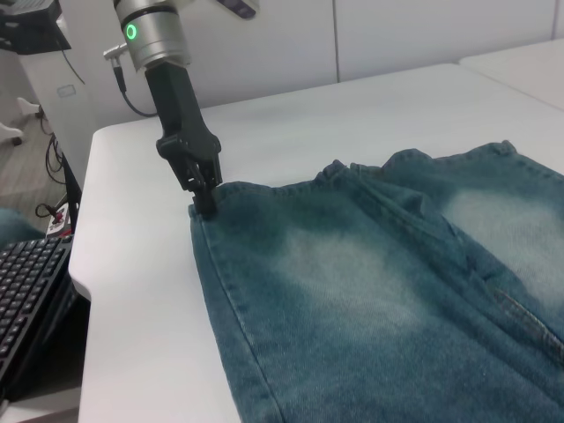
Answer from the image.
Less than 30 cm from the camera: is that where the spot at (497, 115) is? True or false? False.
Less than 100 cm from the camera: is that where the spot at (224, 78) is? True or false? True.
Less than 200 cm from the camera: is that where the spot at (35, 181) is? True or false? False.
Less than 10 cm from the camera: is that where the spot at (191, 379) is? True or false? False.
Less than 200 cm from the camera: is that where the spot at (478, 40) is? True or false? True.
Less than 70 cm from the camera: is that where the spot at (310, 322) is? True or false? True.
